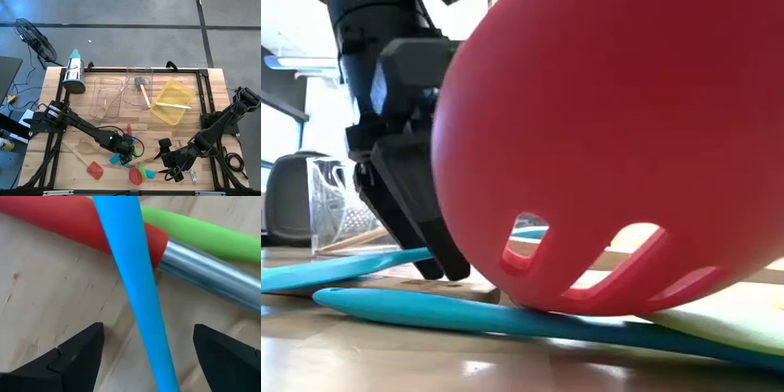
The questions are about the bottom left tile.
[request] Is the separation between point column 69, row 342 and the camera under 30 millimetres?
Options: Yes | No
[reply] No
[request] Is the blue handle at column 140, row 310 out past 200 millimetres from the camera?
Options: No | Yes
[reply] No
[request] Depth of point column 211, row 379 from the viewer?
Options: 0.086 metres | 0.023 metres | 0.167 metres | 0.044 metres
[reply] 0.086 metres
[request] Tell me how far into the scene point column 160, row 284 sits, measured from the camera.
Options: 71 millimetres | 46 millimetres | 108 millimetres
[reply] 108 millimetres
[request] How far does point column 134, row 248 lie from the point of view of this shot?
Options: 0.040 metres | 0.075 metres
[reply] 0.075 metres
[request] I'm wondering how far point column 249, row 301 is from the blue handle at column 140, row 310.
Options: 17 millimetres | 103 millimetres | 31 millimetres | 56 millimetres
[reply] 56 millimetres
